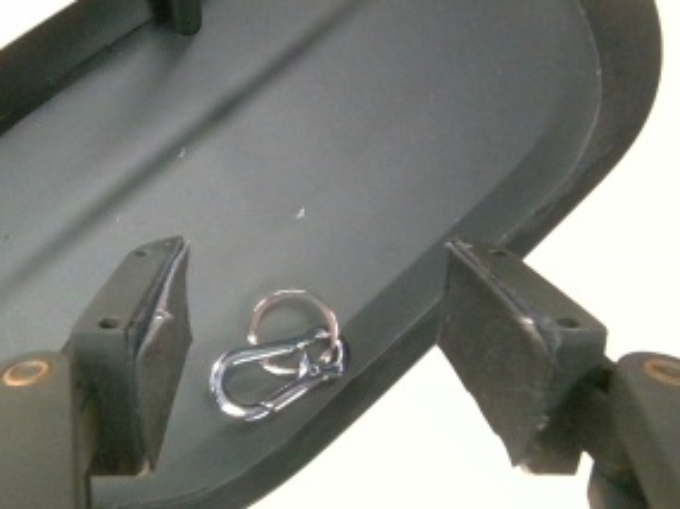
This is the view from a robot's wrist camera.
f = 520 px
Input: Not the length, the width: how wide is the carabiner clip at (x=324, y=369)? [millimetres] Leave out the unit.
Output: 22
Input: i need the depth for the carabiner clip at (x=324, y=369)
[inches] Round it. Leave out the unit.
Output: 7
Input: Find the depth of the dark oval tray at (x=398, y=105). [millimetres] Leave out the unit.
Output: 203
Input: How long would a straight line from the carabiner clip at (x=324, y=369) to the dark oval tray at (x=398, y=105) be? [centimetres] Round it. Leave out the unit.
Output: 11
